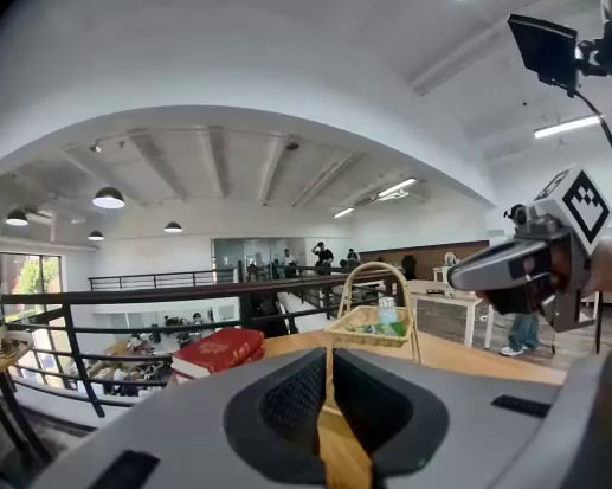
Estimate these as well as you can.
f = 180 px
- larger camera distance the spot at pixel (462, 143) or the spot at pixel (205, 244): The spot at pixel (205, 244)
- larger camera distance the spot at pixel (256, 149) or the spot at pixel (231, 227): The spot at pixel (231, 227)
- larger camera distance the spot at pixel (234, 289) or the spot at pixel (359, 135): The spot at pixel (359, 135)
- the spot at pixel (377, 208) depth (from camera): 5.74 m
- direct distance the spot at pixel (359, 135)–the spot at pixel (256, 149): 2.92 m
- the spot at pixel (231, 227) → the spot at pixel (234, 289) length: 5.13 m
